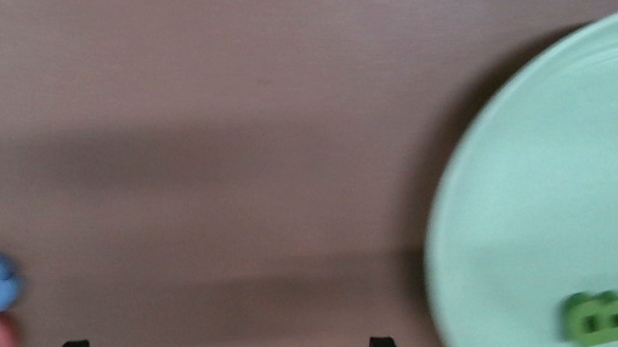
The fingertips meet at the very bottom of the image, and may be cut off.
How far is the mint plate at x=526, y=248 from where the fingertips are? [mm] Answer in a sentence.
Right now, the mint plate at x=526, y=248 is 150 millimetres from the gripper tips.
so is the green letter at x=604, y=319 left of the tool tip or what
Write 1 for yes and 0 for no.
0
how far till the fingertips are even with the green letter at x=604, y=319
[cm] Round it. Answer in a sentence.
Along the tool axis, the green letter at x=604, y=319 sits beyond the tool tip by 5 centimetres.
